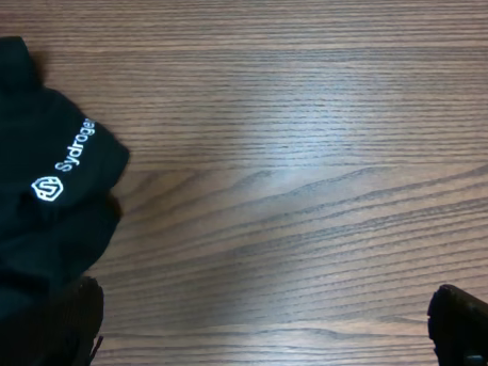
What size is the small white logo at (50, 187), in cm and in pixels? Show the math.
Physical size ≈ 1.7 cm
Edges: (36, 194), (61, 182)
Size in the image = √((61 - 36)² + (194 - 182)²) = 28 px
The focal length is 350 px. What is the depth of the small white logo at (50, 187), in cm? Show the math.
Distance from the camera = focal length × physical size / size in the image = 350 × 1.7 / 28 = 21.2 cm
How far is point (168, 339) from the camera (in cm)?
26.2
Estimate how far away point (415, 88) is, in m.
0.270
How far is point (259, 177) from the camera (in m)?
0.264
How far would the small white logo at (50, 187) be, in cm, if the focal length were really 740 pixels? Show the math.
Distance from the camera = focal length × physical size / size in the image = 740 × 1.7 / 28 = 44.9 cm
